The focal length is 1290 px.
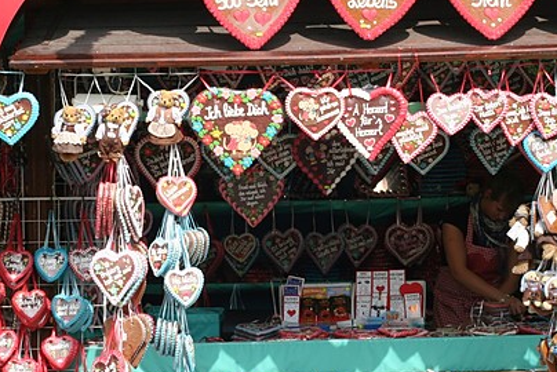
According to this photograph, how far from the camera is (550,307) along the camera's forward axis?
19.7 feet

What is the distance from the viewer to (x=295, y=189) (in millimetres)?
7955

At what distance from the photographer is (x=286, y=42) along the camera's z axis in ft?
19.8

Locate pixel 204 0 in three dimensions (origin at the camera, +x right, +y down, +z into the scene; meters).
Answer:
(-0.34, -0.85, 5.89)

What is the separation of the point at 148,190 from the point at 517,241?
2703 millimetres

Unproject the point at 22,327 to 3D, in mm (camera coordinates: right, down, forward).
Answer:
(-1260, 696, 6328)

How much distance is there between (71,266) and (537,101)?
2358 mm

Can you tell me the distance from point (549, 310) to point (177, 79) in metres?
2.09

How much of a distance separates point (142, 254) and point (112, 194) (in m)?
0.31

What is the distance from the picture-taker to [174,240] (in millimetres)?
6027

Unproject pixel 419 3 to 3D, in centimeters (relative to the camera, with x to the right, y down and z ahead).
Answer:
(71, -91, 643)

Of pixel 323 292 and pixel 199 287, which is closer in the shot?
pixel 199 287

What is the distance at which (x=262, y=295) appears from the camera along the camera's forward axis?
8149 mm

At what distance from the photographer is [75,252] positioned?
6.26m

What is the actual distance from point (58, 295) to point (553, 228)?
7.79ft

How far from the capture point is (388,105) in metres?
5.90

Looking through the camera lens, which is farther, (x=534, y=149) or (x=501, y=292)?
(x=501, y=292)

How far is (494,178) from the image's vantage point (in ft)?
23.7

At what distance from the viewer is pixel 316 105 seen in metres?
5.92

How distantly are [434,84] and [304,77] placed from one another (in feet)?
2.14

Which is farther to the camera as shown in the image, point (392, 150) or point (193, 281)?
point (392, 150)
